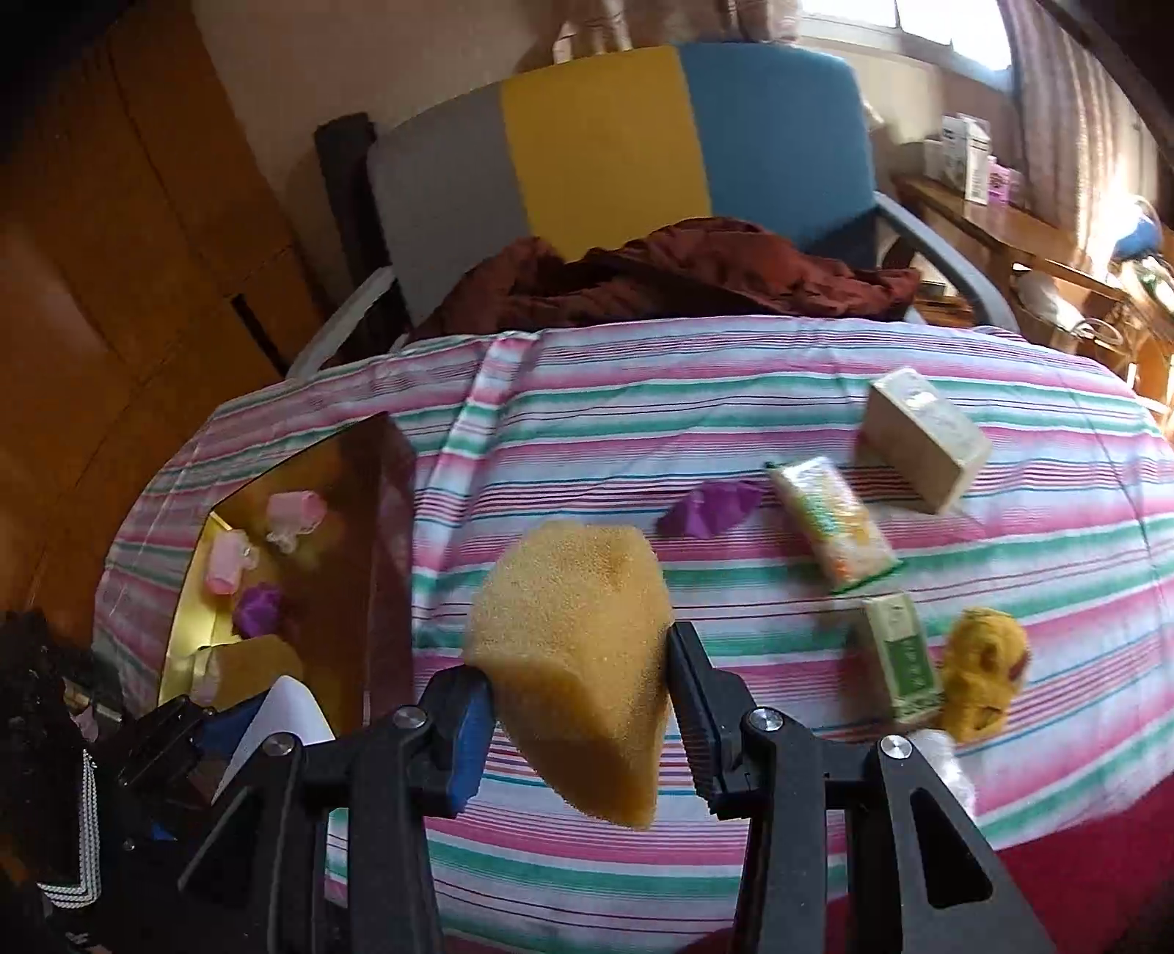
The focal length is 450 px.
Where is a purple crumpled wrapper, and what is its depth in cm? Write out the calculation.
Location: (709, 511)
Opposite edges: (709, 481), (709, 539)
Apparent size = 539 - 481 = 58 px
Real size ≈ 3.4 cm
Depth = focal length × real size / apparent size = 450 × 3.4 / 58 = 26.4 cm
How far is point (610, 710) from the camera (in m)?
0.091
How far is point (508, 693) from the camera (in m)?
0.094
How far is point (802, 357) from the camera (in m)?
0.369
